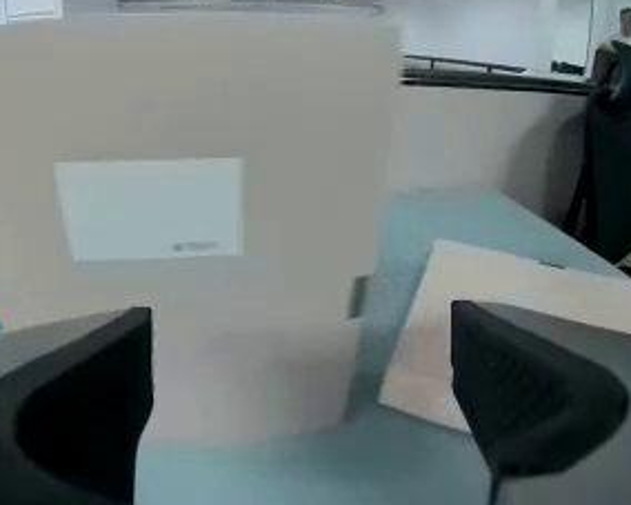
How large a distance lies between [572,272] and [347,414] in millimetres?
337

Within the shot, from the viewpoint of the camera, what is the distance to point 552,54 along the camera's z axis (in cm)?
330.3

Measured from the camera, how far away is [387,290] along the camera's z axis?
471mm

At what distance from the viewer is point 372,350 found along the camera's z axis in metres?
0.383

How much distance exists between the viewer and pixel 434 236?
0.586m

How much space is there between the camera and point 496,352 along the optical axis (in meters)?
0.077

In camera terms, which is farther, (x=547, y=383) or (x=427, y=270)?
(x=427, y=270)

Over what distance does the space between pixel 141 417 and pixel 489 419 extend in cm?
8.5

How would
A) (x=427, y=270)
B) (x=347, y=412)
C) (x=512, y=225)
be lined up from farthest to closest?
(x=512, y=225), (x=427, y=270), (x=347, y=412)

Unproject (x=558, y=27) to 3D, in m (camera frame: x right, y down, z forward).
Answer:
(3.384, -2.726, 3.238)

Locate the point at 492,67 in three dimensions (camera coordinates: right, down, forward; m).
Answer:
(2.583, -2.446, 3.930)

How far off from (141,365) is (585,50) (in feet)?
18.807

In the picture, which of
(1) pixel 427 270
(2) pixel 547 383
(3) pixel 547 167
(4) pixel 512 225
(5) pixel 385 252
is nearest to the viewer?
(2) pixel 547 383

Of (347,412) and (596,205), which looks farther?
(596,205)

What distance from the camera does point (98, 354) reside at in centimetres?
7.0

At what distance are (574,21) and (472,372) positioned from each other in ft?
18.283

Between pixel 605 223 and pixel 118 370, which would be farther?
pixel 605 223

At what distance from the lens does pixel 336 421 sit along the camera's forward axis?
302 millimetres

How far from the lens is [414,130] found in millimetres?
671

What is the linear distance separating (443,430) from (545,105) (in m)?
0.830

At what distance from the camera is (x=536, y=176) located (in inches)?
33.66

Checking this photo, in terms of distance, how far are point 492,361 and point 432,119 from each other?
2.286ft

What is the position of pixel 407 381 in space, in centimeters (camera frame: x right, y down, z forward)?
(7.7, 11.2, 29.1)
